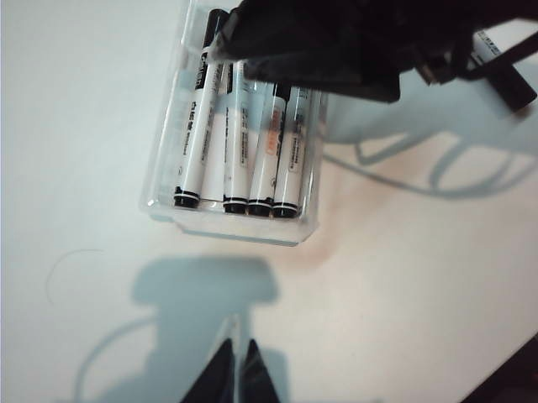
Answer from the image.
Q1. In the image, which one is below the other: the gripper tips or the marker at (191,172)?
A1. The gripper tips appear below the marker at (191,172) in the image.

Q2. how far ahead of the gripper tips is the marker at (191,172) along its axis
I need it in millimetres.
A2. Along where the gripper points, the separation between its tips and the marker at (191,172) is 153 mm.

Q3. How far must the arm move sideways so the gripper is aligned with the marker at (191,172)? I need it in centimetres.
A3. To be in line with the marker at (191,172), the fingertips should slide 4.5 cm left.

